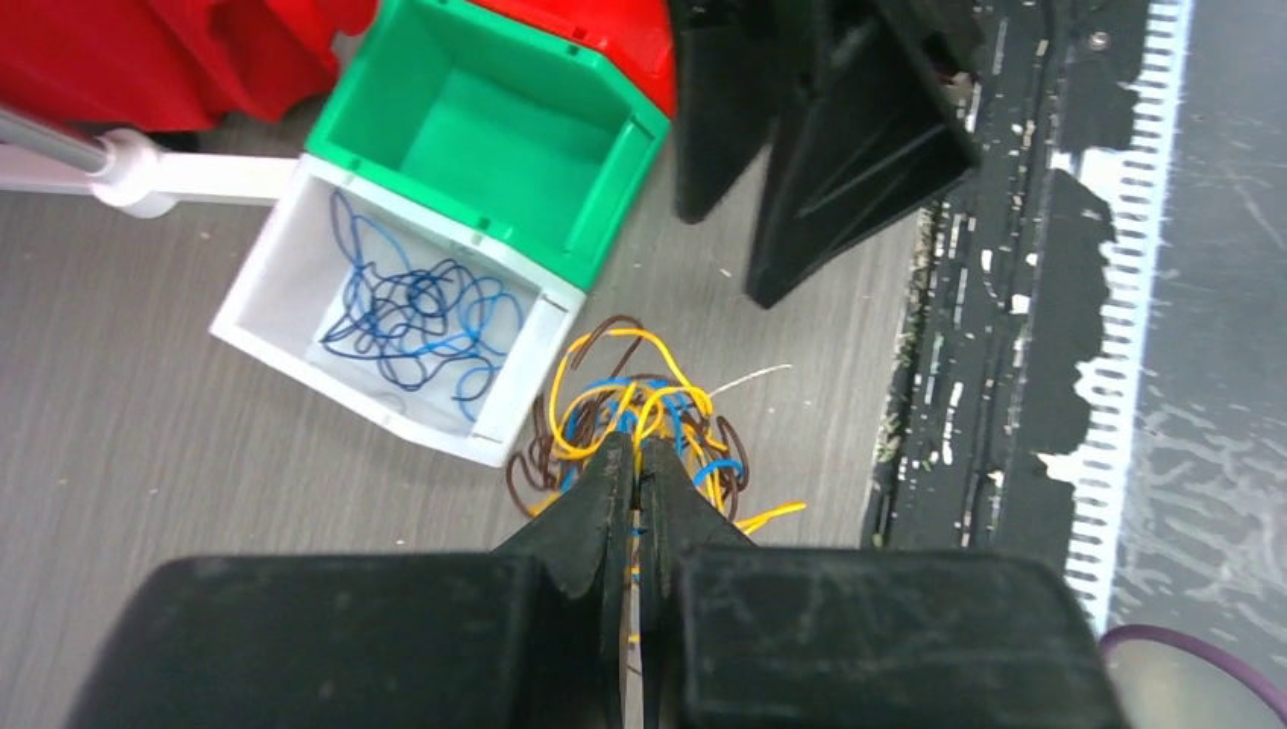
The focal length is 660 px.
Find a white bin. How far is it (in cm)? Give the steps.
Location: (280, 312)
Opposite edges: (259, 241), (540, 386)
Apparent size = √((540 − 259)² + (386 − 241)²) = 316 px
Real size ≈ 18.5 cm
Distance from the camera = focal length × real size ÷ apparent size = 660 × 18.5 ÷ 316 = 38.6 cm
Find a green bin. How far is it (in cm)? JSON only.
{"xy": [484, 117], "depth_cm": 45.5}
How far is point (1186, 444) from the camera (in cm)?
37.9
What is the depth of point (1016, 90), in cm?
41.5
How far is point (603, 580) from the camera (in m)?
0.072
